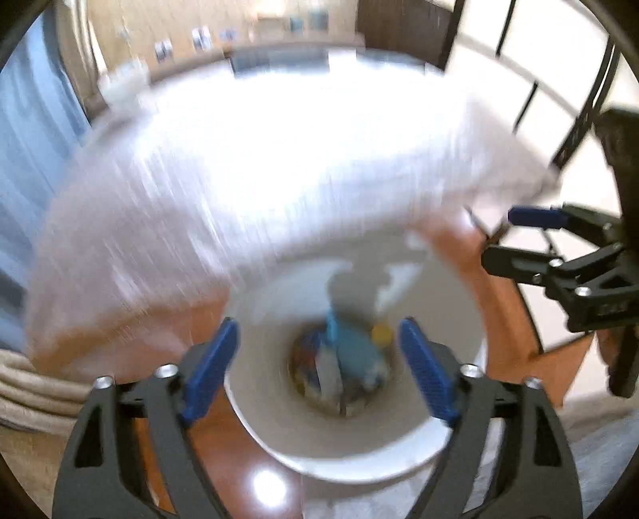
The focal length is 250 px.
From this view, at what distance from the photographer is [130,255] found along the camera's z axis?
13.5 cm

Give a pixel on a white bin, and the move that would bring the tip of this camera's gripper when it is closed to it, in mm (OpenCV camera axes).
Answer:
(451, 319), offset (136, 26, 87)

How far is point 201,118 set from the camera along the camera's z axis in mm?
223

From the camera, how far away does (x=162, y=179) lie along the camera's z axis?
17.1cm

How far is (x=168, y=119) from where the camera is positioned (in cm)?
22.9

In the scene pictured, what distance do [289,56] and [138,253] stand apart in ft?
1.267

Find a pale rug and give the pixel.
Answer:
(24,391)

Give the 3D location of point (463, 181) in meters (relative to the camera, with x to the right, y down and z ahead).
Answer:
(0.132, -0.071, 0.187)

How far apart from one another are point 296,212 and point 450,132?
0.227 metres

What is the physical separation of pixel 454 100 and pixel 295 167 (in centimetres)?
34.9

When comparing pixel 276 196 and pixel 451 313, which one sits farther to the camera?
pixel 451 313

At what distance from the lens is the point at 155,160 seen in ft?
0.609

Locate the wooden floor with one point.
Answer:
[224, 451]

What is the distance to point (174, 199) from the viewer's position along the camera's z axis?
6.31 inches

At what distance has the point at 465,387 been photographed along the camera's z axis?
0.065 m

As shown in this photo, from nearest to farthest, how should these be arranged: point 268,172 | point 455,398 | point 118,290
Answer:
point 455,398
point 118,290
point 268,172

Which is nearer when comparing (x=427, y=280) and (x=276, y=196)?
(x=276, y=196)

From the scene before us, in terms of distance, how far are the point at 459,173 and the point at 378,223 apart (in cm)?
11.5

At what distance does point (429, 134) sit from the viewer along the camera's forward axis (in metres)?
0.225

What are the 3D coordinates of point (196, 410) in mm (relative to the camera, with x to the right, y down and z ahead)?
(-39, 49, 62)
